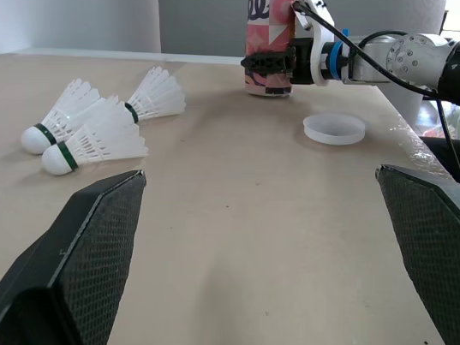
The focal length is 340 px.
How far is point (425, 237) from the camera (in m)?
0.08
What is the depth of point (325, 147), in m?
0.33
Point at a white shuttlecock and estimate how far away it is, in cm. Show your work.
Pixel: (79, 99)
Endpoints: (29, 153), (91, 87)
Size in pixels = sqrt((91 - 29)^2 + (153 - 87)^2) = 91 px
True size: about 8.2 cm
Depth = focal length * true size / size in pixels = 340 * 8.2 / 91 = 30.6 cm
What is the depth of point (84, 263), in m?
0.06
